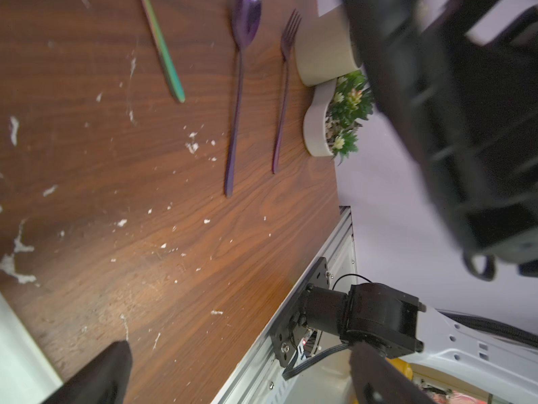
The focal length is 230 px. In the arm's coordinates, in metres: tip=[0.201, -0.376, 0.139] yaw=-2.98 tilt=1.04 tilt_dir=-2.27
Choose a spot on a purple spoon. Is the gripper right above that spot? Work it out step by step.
Purple spoon: pixel (243, 28)
Going straight down, the gripper lands at: (113, 306)
Error right in the image ≈ 0.100 m
Error up in the image ≈ 0.261 m
Image right, in the arm's axes = (cos(yaw), sin(yaw)) = (cos(-2.98), sin(-2.98)) = (-0.987, -0.161)
Image up, in the arm's axes = (-sin(yaw), cos(yaw)) = (0.161, -0.987)
Move = error right × image right + error up × image up = 0.100 × (-0.987, -0.161) + 0.261 × (0.161, -0.987) = (-0.057, -0.274) m
New position = tip + move = (0.201, -0.376) + (-0.057, -0.274) = (0.144, -0.650) m
Length of the move = √((-0.057)² + (-0.274)²) = 0.280 m
Lined up (within 0.02 m)? 0.280 ≥ 0.02, so no
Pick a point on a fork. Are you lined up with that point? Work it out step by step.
Fork: pixel (288, 36)
Going straight down, the gripper lands at: (113, 306)
Error right in the image ≈ 0.210 m
Error up in the image ≈ 0.333 m
Image right, in the arm's axes = (cos(yaw), sin(yaw)) = (cos(-2.98), sin(-2.98)) = (-0.987, -0.161)
Image up, in the arm's axes = (-sin(yaw), cos(yaw)) = (0.161, -0.987)
Move = error right × image right + error up × image up = 0.210 × (-0.987, -0.161) + 0.333 × (0.161, -0.987) = (-0.154, -0.362) m
New position = tip + move = (0.201, -0.376) + (-0.154, -0.362) = (0.047, -0.738) m
Length of the move = √((-0.154)² + (-0.362)²) = 0.393 m
Lined up (within 0.02 m)? 0.393 ≥ 0.02, so no
